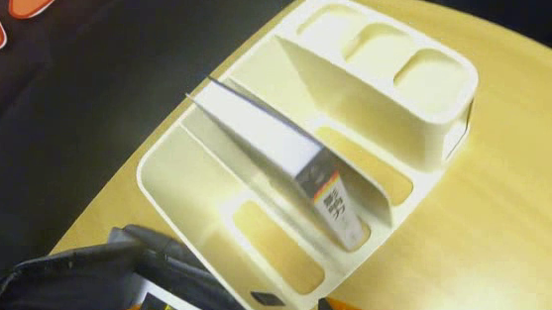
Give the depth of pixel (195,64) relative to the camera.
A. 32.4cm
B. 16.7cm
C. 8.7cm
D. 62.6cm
D. 62.6cm
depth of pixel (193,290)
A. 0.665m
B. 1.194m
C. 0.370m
C. 0.370m
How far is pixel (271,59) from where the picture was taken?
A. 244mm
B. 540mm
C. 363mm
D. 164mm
C. 363mm
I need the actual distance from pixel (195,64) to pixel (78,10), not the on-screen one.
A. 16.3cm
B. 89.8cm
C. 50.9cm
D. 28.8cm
D. 28.8cm
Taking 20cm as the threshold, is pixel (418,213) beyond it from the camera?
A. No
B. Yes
B. Yes
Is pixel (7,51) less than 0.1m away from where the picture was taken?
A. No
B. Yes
A. No
